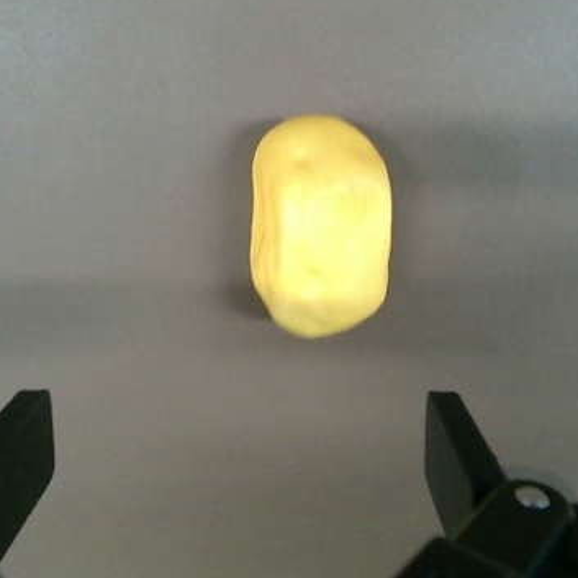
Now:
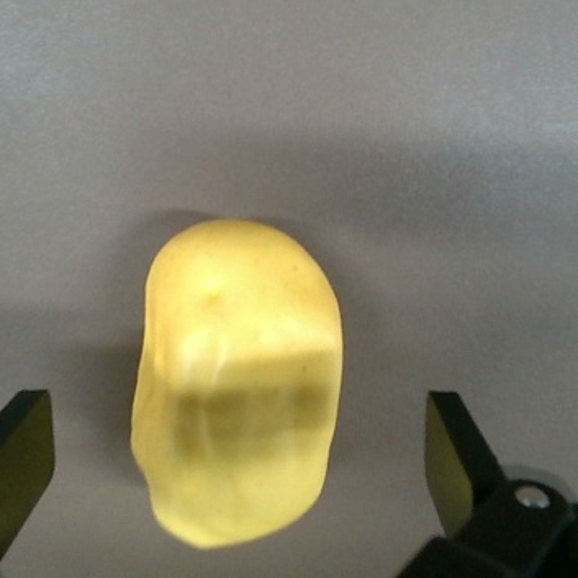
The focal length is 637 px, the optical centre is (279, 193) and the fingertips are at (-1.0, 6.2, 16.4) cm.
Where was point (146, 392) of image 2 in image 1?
[261, 234]
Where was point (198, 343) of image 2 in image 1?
[294, 191]
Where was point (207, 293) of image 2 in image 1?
[297, 159]
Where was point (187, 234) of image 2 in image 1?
[279, 126]
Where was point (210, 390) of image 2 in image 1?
[306, 220]
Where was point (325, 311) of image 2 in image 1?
[375, 168]
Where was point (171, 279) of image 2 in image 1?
[273, 153]
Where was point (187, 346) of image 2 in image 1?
[286, 194]
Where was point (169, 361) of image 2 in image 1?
[275, 206]
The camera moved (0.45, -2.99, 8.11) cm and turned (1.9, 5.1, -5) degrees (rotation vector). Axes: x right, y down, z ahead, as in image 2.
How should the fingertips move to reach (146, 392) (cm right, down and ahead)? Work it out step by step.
In image 1: (261, 234)
Lens distortion: small
Without the rotation = (261, 234) rotated by (-1.9, -5.1, 5) degrees = (199, 251)
Shift in y = 251 - 392 = -141 px
Pixels from centre = 251 - 193 = 58 px
Depth = (focal length * move down - pixels from centre * move ahead) / shift = (637 * (-2.99) - 58 * 8.11) / (-141) = (-1904.63 - 470.38) / (-141) = -2375.01 / (-141) = 16.8 cm
Right of the camera = (x - centre x) * depth / focal length = (146 - 279) * 16.8 / 637 = -3.5 cm
Down from the camera = (y - centre y) * depth / focal length = (392 - 193) * 16.8 / 637 = 5.2 cm
Offset = (right, down, depth) - fingertips = (-3.5, 5.2, 16.8) - (-1.0, 6.2, 16.4) = (-2.5, -1.0, 0.4) cm
Between the fingers? maybe
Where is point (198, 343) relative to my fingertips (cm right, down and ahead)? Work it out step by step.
In image 1: (294, 191)
Lens distortion: small
Without the rotation = (294, 191) rotated by (-1.9, -5.1, 5) degrees = (236, 211)
Shift in y = 211 - 343 = -132 px
Pixels from centre = 211 - 193 = 18 px
Depth = (focal length * move down - pixels from centre * move ahead) / shift = (637 * (-2.99) - 18 * 8.11) / (-132) = (-1904.63 - 145.98) / (-132) = -2050.61 / (-132) = 15.5 cm
Right of the camera = (x - centre x) * depth / focal length = (198 - 279) * 15.5 / 637 = -2.0 cm
Down from the camera = (y - centre y) * depth / focal length = (343 - 193) * 15.5 / 637 = 3.6 cm
Offset = (right, down, depth) - fingertips = (-2.0, 3.6, 15.5) - (-1.0, 6.2, 16.4) = (-1.0, -2.6, -0.9) cm
Between the fingers? no
